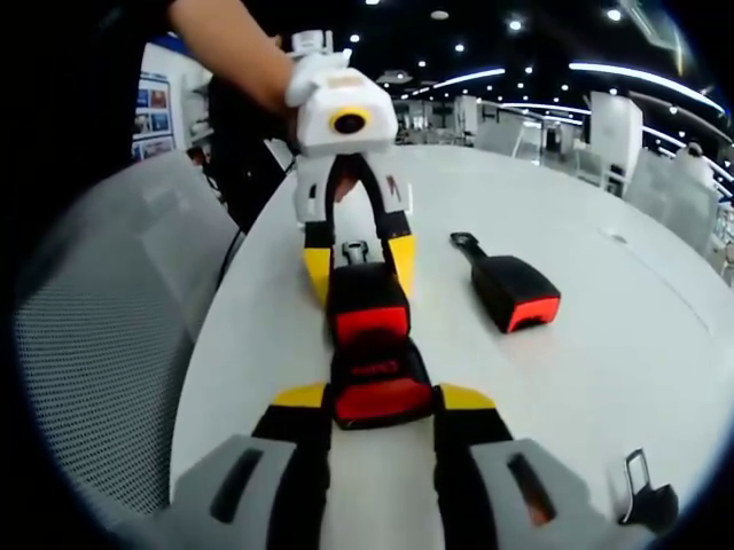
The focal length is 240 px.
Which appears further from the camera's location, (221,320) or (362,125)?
(221,320)

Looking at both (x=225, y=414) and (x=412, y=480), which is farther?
(x=225, y=414)

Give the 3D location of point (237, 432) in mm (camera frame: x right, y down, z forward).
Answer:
(-82, 90, 105)

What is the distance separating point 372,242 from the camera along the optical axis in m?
0.28

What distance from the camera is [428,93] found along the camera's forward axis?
4.83 meters

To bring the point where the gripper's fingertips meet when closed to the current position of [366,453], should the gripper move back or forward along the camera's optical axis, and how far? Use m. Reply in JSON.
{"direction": "back", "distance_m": 0.026}

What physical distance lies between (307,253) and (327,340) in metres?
0.07

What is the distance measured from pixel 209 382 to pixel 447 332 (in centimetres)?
17.8

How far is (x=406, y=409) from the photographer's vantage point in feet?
0.33

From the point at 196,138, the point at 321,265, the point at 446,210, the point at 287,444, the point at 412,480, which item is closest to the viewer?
the point at 287,444

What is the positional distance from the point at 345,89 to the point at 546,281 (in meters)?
0.20

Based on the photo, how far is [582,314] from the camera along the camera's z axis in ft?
0.51

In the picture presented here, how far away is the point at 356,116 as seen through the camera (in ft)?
0.44

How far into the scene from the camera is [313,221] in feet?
0.60

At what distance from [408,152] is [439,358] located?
3.718 ft

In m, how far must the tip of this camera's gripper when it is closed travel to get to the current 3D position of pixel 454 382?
0.04

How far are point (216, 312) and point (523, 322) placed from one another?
0.867 feet

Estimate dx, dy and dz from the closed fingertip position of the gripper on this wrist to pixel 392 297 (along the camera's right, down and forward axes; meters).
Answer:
(0.006, -0.051, 0.026)

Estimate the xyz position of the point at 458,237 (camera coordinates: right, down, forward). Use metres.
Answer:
(0.094, -0.050, 0.265)

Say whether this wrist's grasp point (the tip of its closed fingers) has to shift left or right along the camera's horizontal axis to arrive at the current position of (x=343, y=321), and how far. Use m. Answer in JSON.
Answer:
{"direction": "left", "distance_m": 0.023}

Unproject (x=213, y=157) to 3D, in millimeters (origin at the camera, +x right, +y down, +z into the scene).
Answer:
(-807, -613, 888)

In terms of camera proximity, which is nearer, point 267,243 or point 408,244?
point 408,244

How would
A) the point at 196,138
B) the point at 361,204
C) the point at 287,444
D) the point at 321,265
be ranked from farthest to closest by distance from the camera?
1. the point at 196,138
2. the point at 361,204
3. the point at 321,265
4. the point at 287,444

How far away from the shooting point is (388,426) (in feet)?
0.36

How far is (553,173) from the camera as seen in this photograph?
73.9 centimetres

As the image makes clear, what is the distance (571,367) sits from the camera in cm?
11.9

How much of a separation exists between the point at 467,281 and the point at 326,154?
163mm
